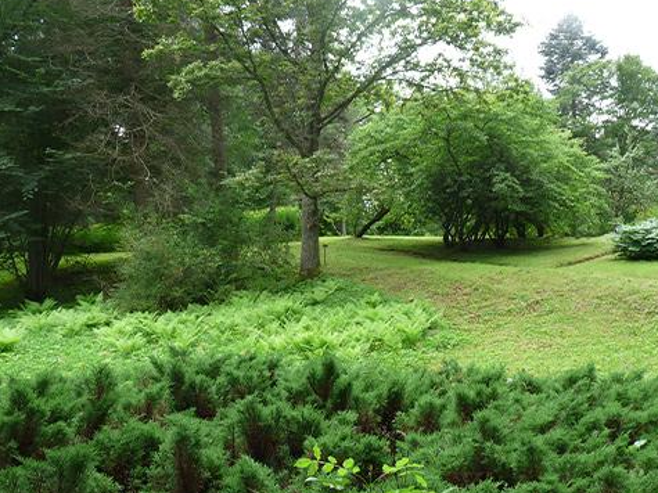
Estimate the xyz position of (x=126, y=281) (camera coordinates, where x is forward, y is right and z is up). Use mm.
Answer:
(11887, -4079, -716)

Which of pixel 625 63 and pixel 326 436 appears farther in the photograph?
pixel 625 63

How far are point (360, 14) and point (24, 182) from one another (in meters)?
8.50

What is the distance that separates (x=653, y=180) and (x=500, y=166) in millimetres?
12390

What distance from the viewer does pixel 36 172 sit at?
549 inches

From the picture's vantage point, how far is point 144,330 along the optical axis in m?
9.20

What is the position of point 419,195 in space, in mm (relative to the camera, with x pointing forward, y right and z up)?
(16310, 2546, 1424)

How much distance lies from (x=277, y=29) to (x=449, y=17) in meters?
3.72

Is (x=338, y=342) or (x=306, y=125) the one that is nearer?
(x=338, y=342)

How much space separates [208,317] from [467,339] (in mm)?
4263

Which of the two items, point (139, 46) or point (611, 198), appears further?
point (611, 198)

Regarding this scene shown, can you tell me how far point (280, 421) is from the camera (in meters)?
3.32

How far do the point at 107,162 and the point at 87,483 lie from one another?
13.6 metres

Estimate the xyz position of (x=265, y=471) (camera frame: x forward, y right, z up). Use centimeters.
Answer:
(261, -28, -101)

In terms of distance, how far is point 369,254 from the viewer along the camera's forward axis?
1719 centimetres

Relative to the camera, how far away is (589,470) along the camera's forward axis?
2792mm

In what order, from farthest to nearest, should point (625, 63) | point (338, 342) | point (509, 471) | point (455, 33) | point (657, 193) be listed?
point (625, 63) → point (657, 193) → point (455, 33) → point (338, 342) → point (509, 471)

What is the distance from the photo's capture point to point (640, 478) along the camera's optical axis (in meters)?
2.62

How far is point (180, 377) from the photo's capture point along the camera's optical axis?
13.5 ft

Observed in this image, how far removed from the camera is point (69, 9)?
15535 millimetres

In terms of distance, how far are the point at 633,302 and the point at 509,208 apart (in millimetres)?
7309

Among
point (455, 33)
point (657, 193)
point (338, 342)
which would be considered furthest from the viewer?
point (657, 193)

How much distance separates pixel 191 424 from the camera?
299 cm
